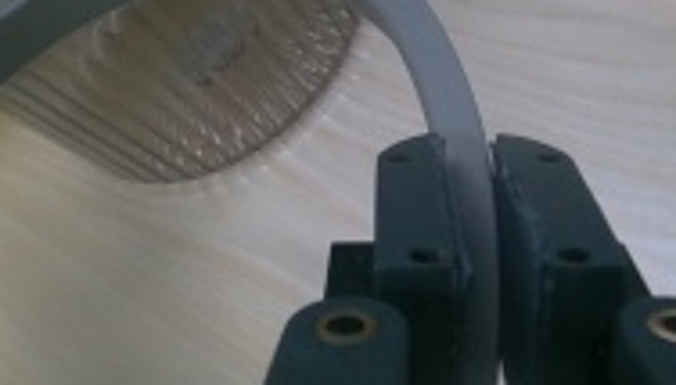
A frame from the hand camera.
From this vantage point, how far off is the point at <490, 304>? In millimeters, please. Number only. 96
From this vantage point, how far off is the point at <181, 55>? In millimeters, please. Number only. 291
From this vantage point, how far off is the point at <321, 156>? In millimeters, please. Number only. 331
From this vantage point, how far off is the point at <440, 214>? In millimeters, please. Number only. 88
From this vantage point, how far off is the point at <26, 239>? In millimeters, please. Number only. 393
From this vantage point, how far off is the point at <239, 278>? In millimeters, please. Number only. 324
